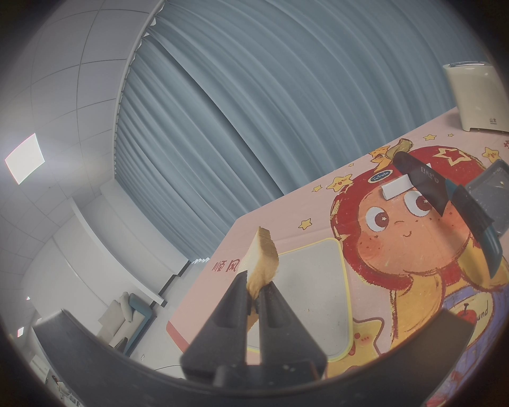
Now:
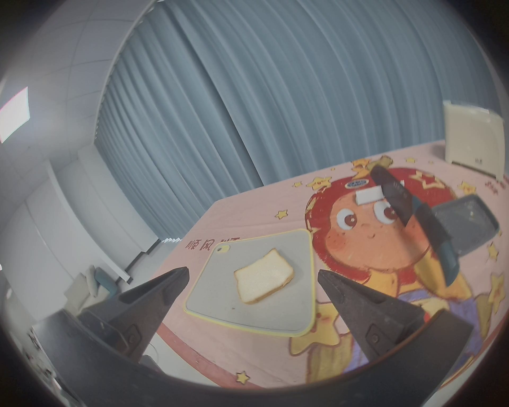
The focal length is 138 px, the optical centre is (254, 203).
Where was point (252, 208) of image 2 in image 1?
[274, 221]
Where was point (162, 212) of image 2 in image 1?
[189, 234]
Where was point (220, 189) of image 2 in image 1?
[241, 205]
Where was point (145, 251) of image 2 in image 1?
[176, 274]
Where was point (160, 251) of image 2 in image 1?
[191, 272]
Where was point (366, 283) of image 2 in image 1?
[408, 291]
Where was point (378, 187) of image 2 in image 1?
[405, 175]
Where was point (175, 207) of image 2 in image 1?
[200, 228]
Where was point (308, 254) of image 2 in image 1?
[339, 266]
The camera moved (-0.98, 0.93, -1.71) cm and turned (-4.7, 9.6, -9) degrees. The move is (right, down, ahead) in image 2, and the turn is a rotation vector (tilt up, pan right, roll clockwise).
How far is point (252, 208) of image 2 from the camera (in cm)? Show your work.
Same point in image 1: (274, 221)
Lens distortion: small
Without the rotation = (274, 221) rotated by (4.7, -9.6, 9) degrees = (249, 211)
Disparity in x = 249 - 252 = -3 px, too small to triangulate
Depth ~ 46.4 cm
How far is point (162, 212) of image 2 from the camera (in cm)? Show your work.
Same point in image 1: (189, 234)
Lens distortion: too large to triangulate
Depth ~ 203.9 cm
